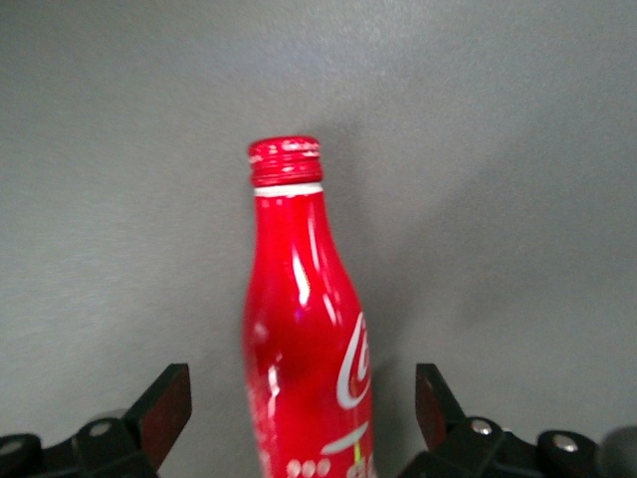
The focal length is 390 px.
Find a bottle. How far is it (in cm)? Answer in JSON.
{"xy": [306, 351], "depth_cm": 13.4}
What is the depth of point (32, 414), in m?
0.182
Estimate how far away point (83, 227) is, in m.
0.173
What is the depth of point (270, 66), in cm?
16.8
